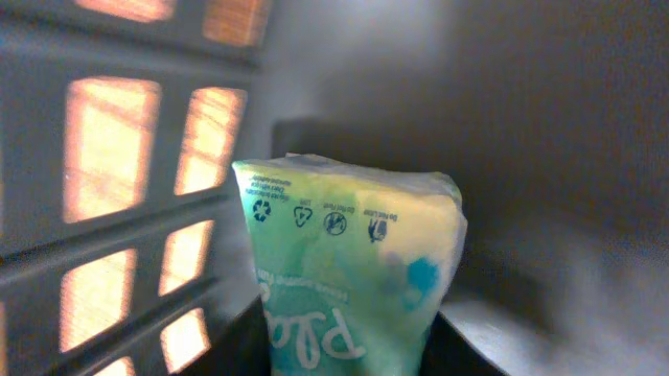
The z-distance from the camera to the green packet @ (345, 260) is seven centimetres.
The image puts pixel (129, 301) at a depth of eight centimetres.
Pixel (337, 200) sits seven centimetres from the camera.
From where the picture was taken, pixel (609, 241) is about eight centimetres away.
